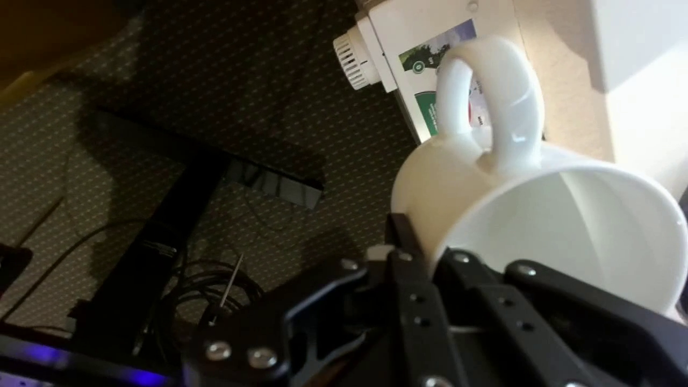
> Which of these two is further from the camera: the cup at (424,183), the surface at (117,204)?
The surface at (117,204), it's more distant.
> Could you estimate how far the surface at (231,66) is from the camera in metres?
The surface at (231,66) sits about 1.031 m away.
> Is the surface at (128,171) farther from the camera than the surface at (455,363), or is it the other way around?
The surface at (128,171) is more distant.
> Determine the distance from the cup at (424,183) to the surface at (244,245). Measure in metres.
I get 1.217 m.
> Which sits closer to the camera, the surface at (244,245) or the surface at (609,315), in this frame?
The surface at (609,315), I think.
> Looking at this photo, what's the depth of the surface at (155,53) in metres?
It's roughly 1.003 m from the lens.
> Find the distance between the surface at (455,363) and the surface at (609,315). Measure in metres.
Just about 0.054 m.
